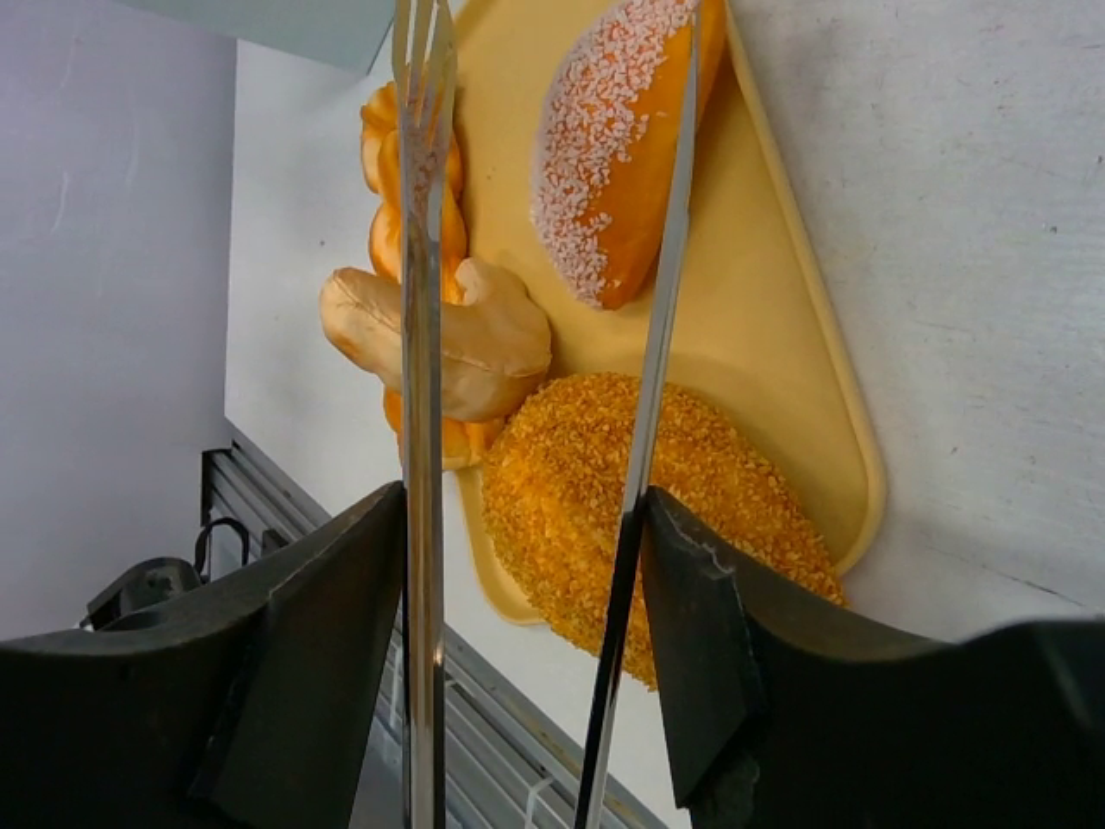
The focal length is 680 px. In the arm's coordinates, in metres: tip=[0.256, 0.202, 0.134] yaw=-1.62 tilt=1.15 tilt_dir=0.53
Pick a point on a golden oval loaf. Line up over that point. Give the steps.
Golden oval loaf: pixel (555, 470)
Going straight down, the gripper lands at: (739, 479)
Gap right in the image ~ -0.048 m
Gap up in the image ~ 0.001 m
Image right, in the arm's axes = (cos(yaw), sin(yaw)) = (cos(-1.62), sin(-1.62)) = (-0.049, -0.999)
Image up, in the arm's axes = (-sin(yaw), cos(yaw)) = (0.999, -0.049)
Move = gap right * image right + gap up * image up = -0.048 * (-0.049, -0.999) + 0.001 * (0.999, -0.049) = (0.003, 0.048) m
New position = tip + move = (0.256, 0.202) + (0.003, 0.048) = (0.259, 0.250) m
Length of the move = sqrt(0.003**2 + 0.048**2) = 0.048 m
Lined up before the move (within 0.02 m)? 0.048 >= 0.02, so no
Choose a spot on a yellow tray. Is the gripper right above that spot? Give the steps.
Yellow tray: pixel (757, 346)
Going straight down, the gripper lands at: (739, 479)
Gap right in the image ~ -0.017 m (measured in the arm's xy plane; from this camera angle, the point appears right of the landing spot)
Gap up in the image ~ 0.043 m
Image right, in the arm's axes = (cos(yaw), sin(yaw)) = (cos(-1.62), sin(-1.62)) = (-0.049, -0.999)
Image up, in the arm's axes = (-sin(yaw), cos(yaw)) = (0.999, -0.049)
Move = gap right * image right + gap up * image up = -0.017 * (-0.049, -0.999) + 0.043 * (0.999, -0.049) = (0.044, 0.015) m
New position = tip + move = (0.256, 0.202) + (0.044, 0.015) = (0.300, 0.217) m
Length of the move = sqrt(0.044**2 + 0.015**2) = 0.046 m
Lined up (within 0.02 m)? 0.046 >= 0.02, so no
